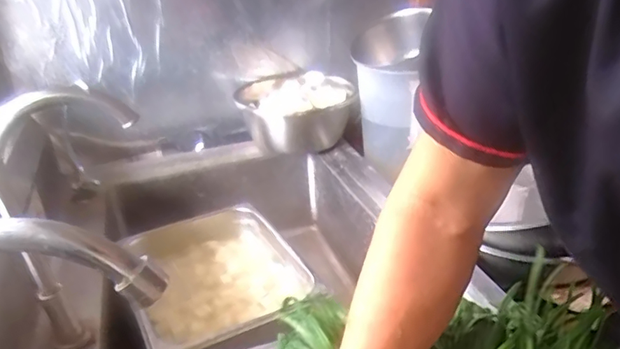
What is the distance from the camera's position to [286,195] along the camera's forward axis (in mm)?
1110

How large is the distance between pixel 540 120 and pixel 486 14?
0.068m

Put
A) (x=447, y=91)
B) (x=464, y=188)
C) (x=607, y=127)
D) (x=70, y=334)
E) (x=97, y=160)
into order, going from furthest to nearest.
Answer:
(x=97, y=160) > (x=70, y=334) > (x=464, y=188) > (x=447, y=91) > (x=607, y=127)

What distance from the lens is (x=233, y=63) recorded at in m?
1.148

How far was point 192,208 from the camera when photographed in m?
1.014

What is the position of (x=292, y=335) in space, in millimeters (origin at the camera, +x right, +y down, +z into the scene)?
(-19, 175, 554)

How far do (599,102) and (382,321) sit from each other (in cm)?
23.6

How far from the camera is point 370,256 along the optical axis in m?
0.429

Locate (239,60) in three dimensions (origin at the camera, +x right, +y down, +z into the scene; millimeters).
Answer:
(-154, -250, 1112)

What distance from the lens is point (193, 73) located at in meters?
1.107

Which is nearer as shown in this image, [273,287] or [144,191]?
[273,287]

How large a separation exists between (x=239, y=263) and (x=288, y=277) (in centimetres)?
9.9

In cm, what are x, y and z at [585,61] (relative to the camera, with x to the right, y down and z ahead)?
(14.1, -5.8, 25.9)

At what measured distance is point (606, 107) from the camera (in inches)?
9.91

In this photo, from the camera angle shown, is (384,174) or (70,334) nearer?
(70,334)

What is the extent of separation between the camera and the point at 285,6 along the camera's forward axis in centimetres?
114.4

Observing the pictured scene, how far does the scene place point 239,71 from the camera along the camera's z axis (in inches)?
43.92

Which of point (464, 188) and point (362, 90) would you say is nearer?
point (464, 188)

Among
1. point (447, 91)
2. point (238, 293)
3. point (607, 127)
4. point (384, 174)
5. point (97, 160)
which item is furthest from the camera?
point (97, 160)

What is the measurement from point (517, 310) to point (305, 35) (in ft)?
2.819

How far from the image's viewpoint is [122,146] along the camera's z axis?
107.9cm

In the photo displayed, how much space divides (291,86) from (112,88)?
14.79 inches

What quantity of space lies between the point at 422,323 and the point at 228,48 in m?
0.851
